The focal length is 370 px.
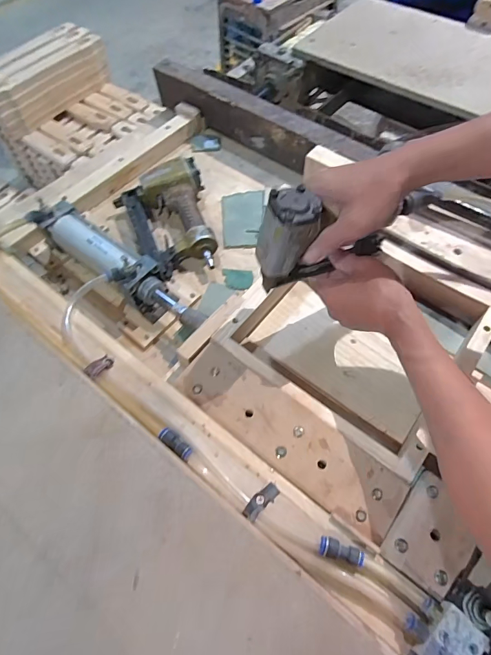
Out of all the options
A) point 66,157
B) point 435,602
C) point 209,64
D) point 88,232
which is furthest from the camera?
point 209,64

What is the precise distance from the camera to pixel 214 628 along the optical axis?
0.861 ft

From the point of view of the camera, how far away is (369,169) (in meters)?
0.367

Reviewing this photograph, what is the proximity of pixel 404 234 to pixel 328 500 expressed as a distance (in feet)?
1.297

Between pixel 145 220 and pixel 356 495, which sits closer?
pixel 356 495

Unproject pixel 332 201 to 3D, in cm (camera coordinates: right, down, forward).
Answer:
(9.0, -12.9, 38.1)

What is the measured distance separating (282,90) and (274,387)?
2.230 ft

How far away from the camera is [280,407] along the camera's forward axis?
1.410 ft

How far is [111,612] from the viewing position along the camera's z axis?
0.272 meters

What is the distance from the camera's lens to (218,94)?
73.8 centimetres

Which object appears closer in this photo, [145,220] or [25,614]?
[25,614]

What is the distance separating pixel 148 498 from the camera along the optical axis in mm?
310

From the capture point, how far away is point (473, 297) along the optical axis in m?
0.502

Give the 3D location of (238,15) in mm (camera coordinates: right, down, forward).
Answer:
(-29, -1383, 1698)

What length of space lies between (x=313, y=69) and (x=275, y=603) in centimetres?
89.8

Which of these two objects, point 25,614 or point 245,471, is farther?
point 245,471

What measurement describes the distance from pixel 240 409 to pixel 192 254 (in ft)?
0.990

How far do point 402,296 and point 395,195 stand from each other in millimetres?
99

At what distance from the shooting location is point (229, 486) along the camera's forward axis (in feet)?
1.225

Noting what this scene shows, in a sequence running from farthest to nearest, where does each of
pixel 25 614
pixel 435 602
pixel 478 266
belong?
pixel 478 266, pixel 435 602, pixel 25 614

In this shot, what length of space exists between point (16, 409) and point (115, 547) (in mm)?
159

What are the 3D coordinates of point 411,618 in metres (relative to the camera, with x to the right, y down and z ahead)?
(0.144, 0.252, 0.306)

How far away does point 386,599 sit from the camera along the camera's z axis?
31.7 cm
